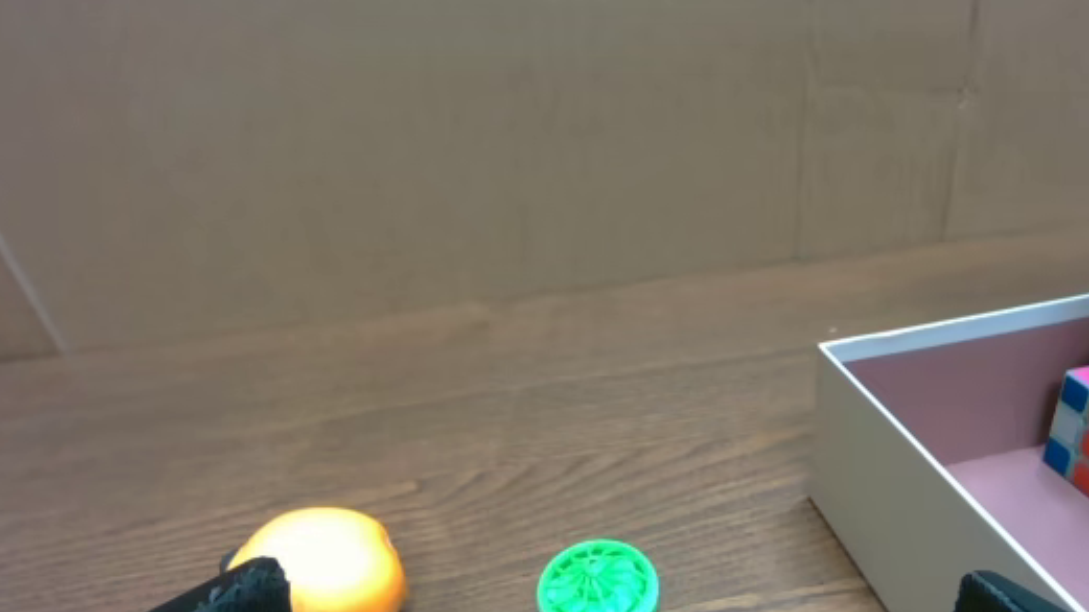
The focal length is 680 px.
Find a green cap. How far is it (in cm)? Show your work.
Location: (596, 581)
Edges: (538, 604), (657, 604)
Apparent span = 657 - 538 = 119 px
True span: about 4.8 cm
Distance = focal length * true span / apparent span = 680 * 4.8 / 119 = 27.4 cm
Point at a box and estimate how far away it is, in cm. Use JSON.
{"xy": [941, 498], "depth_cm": 22.6}
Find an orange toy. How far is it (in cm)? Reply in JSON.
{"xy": [327, 542], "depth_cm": 27.1}
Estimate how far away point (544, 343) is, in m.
0.523
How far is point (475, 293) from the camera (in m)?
0.596
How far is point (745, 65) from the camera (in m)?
0.535
